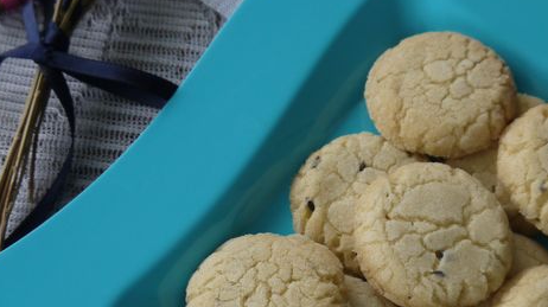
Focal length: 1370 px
Query: How far away does the ribbon tail at column 118, row 80 sit from the point where this was shot?
Result: Around 16.9 inches
